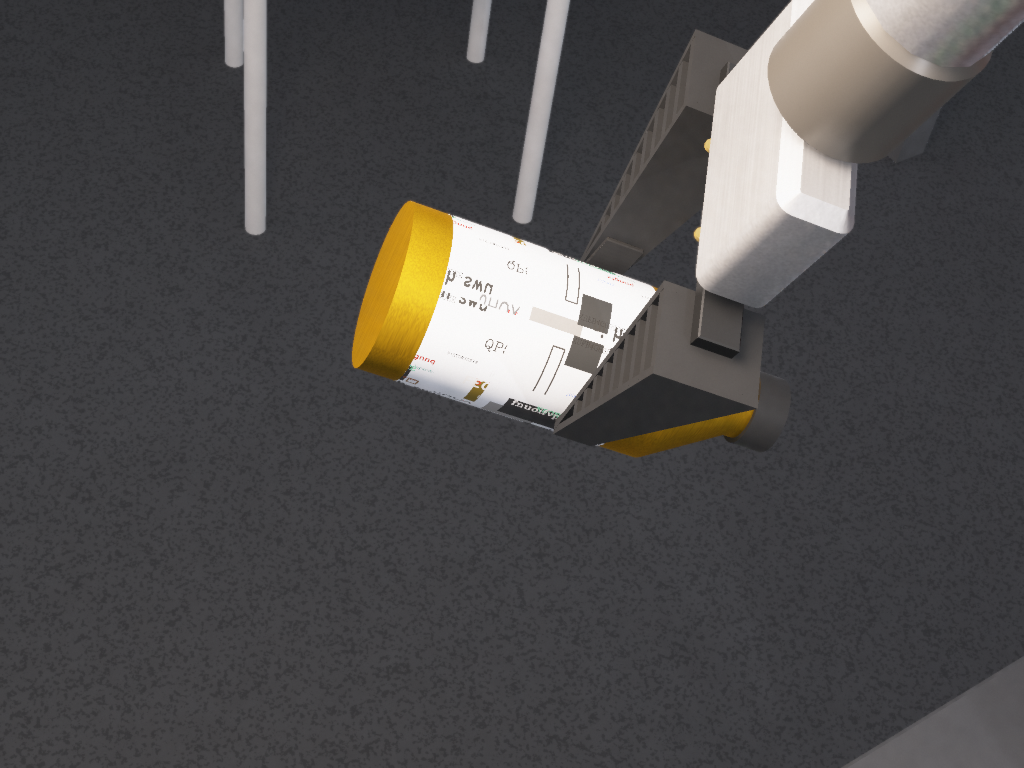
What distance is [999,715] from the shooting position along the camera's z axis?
2.302ft

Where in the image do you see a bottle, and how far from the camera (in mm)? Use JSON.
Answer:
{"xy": [515, 328], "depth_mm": 535}

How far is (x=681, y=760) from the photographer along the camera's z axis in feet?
5.405

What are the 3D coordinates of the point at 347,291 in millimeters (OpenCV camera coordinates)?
(-221, -124, 2063)

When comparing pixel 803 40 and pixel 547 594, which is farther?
pixel 547 594

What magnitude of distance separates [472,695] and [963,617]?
1.975ft

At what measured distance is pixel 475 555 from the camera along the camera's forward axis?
5.892ft

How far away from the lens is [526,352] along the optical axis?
53.7 centimetres

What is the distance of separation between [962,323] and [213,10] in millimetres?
1258

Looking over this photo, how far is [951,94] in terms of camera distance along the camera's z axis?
15.60 inches

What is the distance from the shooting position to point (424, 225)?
1.753 ft

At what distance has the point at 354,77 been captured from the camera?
7.806ft

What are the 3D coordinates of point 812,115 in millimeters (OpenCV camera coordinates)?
(80, -72, 409)

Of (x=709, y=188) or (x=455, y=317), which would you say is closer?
(x=709, y=188)

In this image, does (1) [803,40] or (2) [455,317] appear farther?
(2) [455,317]

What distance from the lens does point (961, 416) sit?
2046mm

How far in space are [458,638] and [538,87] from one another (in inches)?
29.51

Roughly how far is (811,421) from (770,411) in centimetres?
145.7
